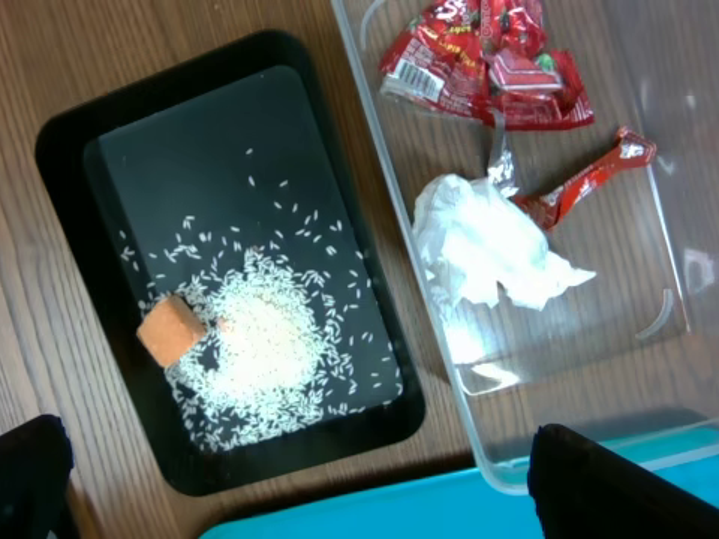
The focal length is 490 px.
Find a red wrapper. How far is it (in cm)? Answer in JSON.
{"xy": [471, 36], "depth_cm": 29.4}
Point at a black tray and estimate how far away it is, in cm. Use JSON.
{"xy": [105, 142], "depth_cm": 34.0}
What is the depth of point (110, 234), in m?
0.349
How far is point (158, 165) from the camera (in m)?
0.339
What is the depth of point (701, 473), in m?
0.336
